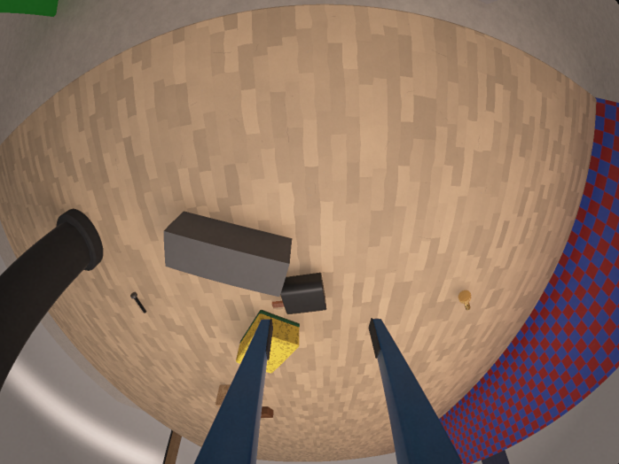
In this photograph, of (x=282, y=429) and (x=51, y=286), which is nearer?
(x=51, y=286)

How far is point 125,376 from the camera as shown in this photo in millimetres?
440

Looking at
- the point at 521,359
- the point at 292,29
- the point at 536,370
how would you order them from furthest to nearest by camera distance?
the point at 521,359
the point at 536,370
the point at 292,29

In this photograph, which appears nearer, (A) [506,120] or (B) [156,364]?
(A) [506,120]

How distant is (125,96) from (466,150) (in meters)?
0.337

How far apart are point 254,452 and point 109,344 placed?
538 mm

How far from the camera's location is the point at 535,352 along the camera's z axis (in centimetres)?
32.0

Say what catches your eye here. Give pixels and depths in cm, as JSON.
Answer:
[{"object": "sponge", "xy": [280, 340], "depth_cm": 25.8}, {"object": "block", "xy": [227, 253], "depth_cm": 19.3}, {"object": "bolt", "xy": [465, 298], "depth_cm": 26.7}, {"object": "charger", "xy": [302, 294], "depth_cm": 23.7}]

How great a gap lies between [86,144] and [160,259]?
6.58 inches

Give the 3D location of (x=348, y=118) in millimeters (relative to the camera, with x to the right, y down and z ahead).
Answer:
(32, -94, 182)

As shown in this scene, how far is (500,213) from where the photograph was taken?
0.736 feet

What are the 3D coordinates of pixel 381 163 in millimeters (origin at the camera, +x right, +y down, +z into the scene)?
(64, -61, 201)

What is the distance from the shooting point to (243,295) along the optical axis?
272 millimetres

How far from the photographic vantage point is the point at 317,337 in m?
0.312

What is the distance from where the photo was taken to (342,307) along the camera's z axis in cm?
28.3

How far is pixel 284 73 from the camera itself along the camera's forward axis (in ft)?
0.536

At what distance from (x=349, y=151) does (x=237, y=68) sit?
12.0 centimetres

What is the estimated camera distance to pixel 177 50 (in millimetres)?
145
